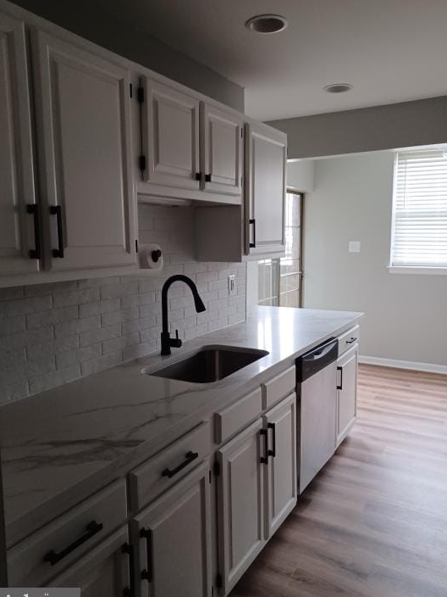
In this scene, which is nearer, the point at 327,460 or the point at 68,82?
the point at 68,82

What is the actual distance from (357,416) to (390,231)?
2253 millimetres

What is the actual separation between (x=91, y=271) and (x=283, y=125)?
290 centimetres

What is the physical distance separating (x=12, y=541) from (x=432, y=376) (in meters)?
4.79

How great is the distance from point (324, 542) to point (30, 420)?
162 cm

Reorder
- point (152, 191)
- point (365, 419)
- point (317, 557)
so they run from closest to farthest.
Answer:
point (152, 191), point (317, 557), point (365, 419)

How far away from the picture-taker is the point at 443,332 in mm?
4988

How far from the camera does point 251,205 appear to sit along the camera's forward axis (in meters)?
2.61

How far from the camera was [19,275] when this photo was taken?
1.33 metres

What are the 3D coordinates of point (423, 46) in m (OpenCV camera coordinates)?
(1.05, -1.32, 2.44)

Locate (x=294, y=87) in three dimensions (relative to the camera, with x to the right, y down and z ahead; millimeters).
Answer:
(470, -1399, 3092)

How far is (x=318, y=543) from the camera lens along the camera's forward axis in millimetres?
2312

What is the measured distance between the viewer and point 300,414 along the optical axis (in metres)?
2.49

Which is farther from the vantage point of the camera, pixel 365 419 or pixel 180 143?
pixel 365 419

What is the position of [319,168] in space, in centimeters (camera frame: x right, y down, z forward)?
(113, -153, 550)

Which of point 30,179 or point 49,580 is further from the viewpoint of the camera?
point 30,179

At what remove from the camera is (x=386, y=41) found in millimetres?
2374

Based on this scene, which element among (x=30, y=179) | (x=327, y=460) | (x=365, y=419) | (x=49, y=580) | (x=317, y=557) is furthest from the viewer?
(x=365, y=419)

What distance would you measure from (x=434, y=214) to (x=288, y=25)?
341 centimetres

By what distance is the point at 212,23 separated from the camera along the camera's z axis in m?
2.13

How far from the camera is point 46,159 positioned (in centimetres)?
138

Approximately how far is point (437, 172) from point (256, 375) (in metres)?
3.92

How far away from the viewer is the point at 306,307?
5770 mm
